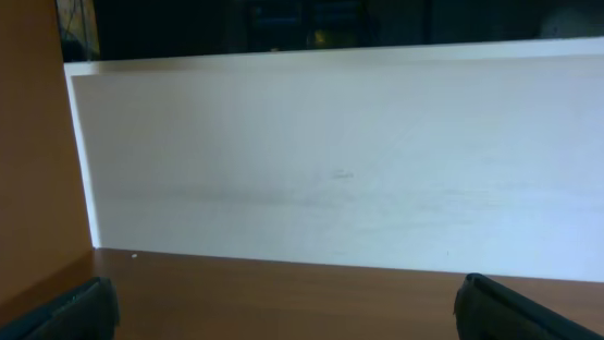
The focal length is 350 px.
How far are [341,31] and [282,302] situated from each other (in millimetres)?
566

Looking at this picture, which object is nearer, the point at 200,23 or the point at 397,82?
the point at 397,82

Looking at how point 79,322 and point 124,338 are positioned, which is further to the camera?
point 124,338

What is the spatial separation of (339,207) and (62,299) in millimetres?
577

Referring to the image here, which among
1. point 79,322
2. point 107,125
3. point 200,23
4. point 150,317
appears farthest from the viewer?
point 200,23

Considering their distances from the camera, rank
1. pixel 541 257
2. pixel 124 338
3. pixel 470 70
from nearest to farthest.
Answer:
pixel 124 338, pixel 470 70, pixel 541 257

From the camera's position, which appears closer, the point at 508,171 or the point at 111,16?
the point at 508,171

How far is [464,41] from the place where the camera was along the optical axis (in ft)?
2.425

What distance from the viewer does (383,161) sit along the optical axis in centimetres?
60.9

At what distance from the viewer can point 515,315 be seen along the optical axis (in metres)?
0.073

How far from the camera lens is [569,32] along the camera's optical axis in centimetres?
70.8

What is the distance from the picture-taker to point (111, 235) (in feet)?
2.389

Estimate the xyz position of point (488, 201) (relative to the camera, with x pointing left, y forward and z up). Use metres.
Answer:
(-0.310, 0.596, -0.052)

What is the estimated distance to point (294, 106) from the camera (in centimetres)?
61.1

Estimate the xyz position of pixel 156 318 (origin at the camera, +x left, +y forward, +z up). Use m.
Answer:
(0.209, 0.497, -0.213)

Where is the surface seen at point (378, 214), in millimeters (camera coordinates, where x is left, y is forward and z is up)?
(-134, 630, -78)

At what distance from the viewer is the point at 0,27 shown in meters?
0.534

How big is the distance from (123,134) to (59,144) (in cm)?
11.5

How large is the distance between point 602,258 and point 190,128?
0.734 m

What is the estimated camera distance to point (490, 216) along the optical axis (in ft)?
1.970

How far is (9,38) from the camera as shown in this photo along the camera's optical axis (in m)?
0.548

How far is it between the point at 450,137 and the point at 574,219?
0.788ft

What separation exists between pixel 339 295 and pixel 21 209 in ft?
1.777
